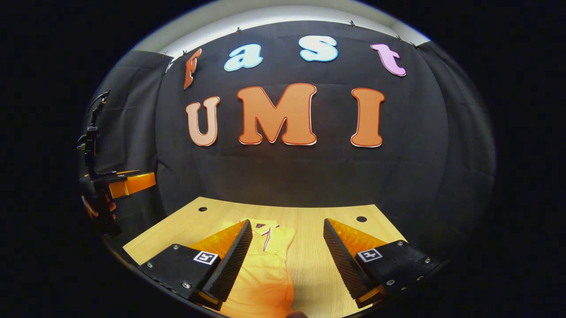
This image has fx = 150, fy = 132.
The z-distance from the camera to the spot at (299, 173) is 67.3 cm.
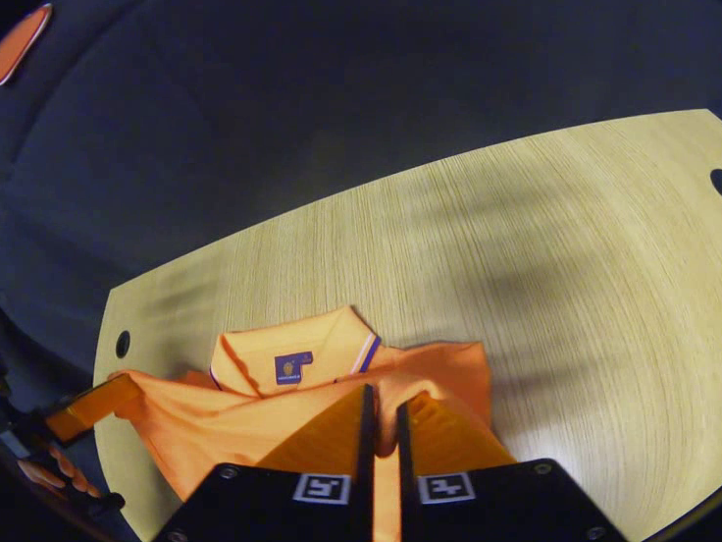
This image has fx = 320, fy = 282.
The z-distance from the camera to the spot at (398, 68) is 20.0 cm.
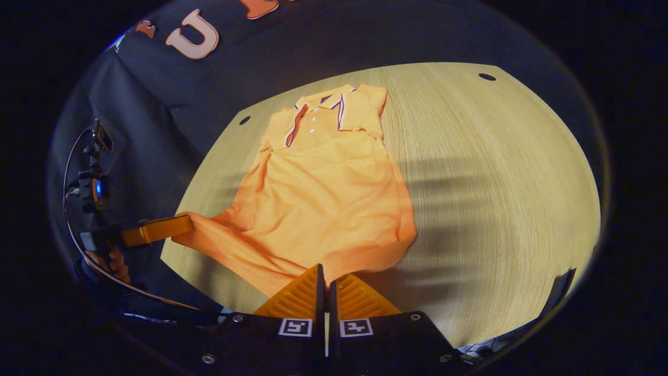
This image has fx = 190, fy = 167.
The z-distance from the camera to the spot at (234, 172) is 38.2 cm.
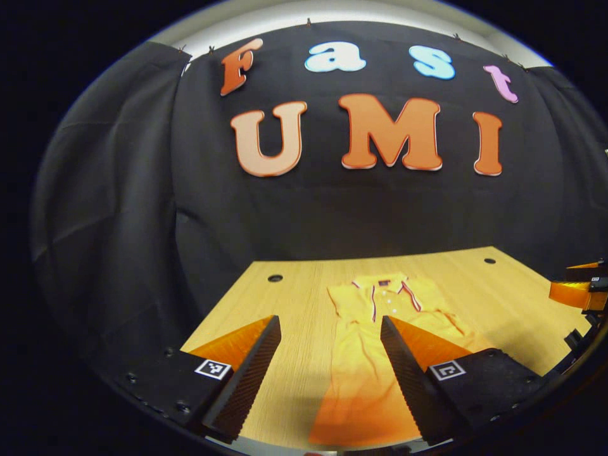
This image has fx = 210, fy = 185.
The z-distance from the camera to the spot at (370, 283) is 60.3 cm.
